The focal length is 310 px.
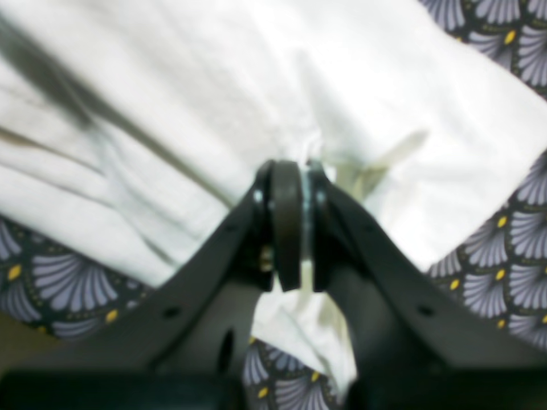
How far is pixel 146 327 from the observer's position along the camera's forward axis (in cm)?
5.7

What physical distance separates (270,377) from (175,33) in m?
0.153

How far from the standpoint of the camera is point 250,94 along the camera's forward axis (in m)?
0.115

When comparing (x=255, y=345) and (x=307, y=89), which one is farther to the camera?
(x=255, y=345)

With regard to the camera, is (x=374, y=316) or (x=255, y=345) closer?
(x=374, y=316)

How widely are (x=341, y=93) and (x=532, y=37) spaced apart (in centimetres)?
9.8

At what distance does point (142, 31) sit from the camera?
11.4cm

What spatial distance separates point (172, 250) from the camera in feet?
0.425

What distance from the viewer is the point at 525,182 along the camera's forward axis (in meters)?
0.144

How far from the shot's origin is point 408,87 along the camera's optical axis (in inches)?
4.61

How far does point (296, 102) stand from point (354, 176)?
3.6 cm

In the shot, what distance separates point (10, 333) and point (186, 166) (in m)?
0.104

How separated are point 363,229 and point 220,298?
4.0 cm

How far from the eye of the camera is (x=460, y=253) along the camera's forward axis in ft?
0.491

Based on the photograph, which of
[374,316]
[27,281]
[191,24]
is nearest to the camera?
[374,316]

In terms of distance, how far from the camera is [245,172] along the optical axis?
12.1 cm

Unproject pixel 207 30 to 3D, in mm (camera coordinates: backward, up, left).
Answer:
(-113, 62, 23)

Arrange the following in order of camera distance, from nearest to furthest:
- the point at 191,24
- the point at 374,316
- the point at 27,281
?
the point at 374,316 < the point at 191,24 < the point at 27,281

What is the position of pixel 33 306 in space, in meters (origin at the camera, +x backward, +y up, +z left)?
(-0.136, -0.041, 0.097)

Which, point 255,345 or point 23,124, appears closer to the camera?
point 23,124

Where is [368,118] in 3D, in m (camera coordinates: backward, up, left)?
(-0.115, 0.033, -0.036)

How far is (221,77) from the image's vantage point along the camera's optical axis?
113mm

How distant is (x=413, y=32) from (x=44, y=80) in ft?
0.456
